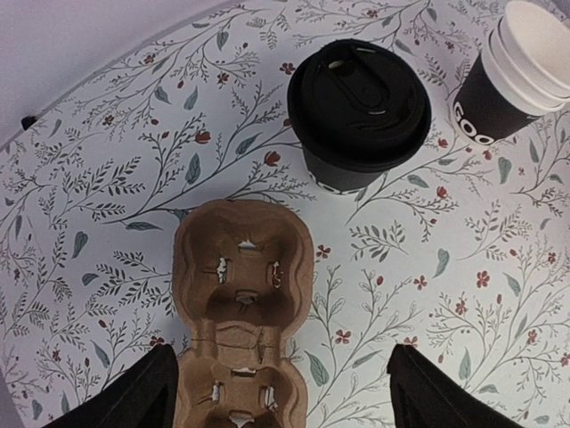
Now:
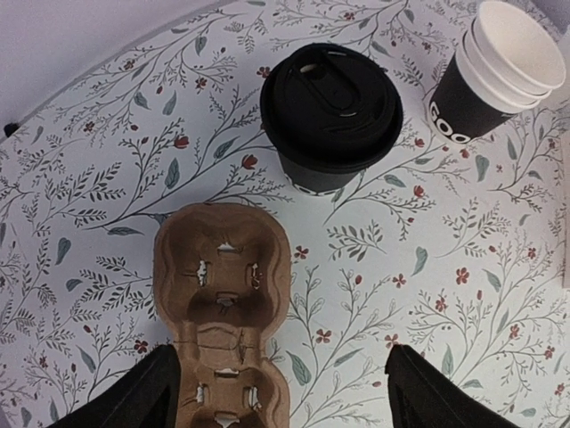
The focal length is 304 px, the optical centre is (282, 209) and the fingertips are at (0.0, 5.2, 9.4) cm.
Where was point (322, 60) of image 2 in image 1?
[351, 56]
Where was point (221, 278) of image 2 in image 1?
[241, 276]
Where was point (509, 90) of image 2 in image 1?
[536, 92]
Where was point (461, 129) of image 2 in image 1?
[485, 130]
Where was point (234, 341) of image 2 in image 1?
[253, 340]
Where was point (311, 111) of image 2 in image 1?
[340, 108]
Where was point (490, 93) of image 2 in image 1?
[516, 94]
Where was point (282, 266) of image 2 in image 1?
[305, 265]
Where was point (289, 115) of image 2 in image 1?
[317, 111]
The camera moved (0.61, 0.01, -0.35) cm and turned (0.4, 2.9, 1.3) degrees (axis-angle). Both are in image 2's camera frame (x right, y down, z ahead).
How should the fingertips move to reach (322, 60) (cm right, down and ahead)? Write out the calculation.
Match in image 1: (351, 56)
Lens distortion: too large to triangulate
Depth: about 17.0 cm
Right of the camera: about 2.5 cm
Down from the camera: about -9.2 cm
From the fingertips = (right, down, depth) - fingertips = (2.5, -9.2, 17.0) - (0.0, 5.2, 9.4) = (2.5, -14.4, 7.6) cm
Is that point where the fingertips would close? no
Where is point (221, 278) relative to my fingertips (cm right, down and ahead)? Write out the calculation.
Match in image 1: (241, 276)
Lens distortion: small
With the camera's turn undone = (241, 276) rotated by (-0.4, -2.9, -1.3) degrees = (227, 280)
Parallax in x = 227 - 221 = 6 px, too small to triangulate
Depth: about 25.5 cm
Right of the camera: about -5.3 cm
Down from the camera: about 5.9 cm
From the fingertips = (right, down, depth) - fingertips = (-5.3, 5.9, 25.5) - (0.0, 5.2, 9.4) = (-5.3, 0.7, 16.1) cm
Is that point where the fingertips would close? no
